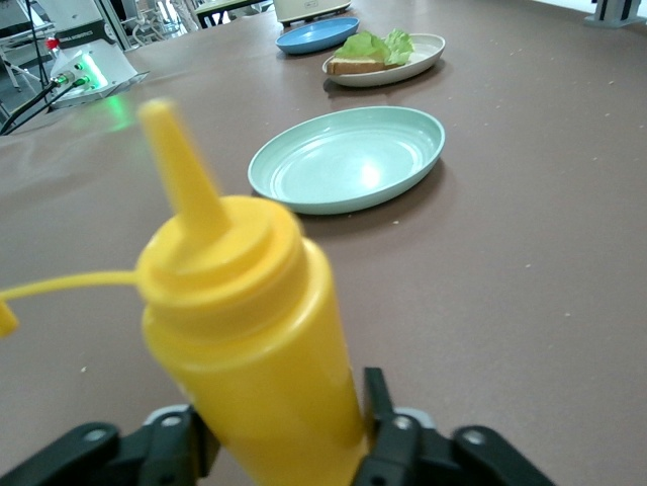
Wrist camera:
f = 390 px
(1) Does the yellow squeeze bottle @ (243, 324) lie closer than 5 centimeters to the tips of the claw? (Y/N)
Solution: N
